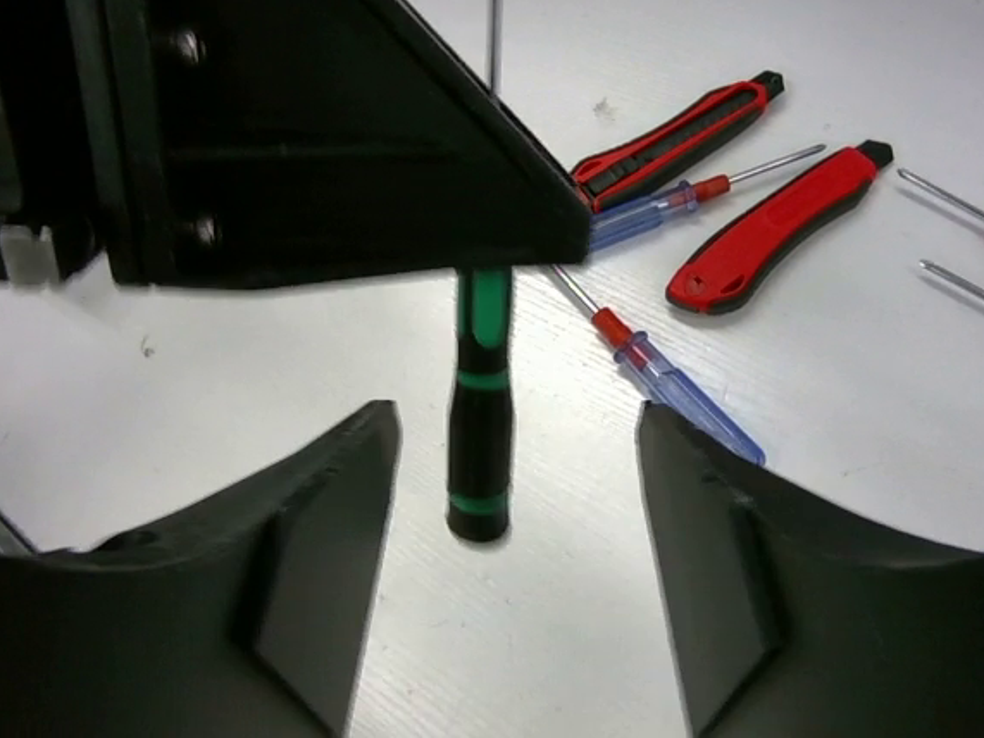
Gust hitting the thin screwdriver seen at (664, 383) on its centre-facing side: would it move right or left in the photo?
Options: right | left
right
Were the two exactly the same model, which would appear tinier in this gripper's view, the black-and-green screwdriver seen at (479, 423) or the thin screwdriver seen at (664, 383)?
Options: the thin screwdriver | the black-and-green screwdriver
the thin screwdriver
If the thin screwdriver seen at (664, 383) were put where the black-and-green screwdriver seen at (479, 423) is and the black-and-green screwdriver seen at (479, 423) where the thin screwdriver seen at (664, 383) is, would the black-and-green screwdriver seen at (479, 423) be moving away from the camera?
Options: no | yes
yes
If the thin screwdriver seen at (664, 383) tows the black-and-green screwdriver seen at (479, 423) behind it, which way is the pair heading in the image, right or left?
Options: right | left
right
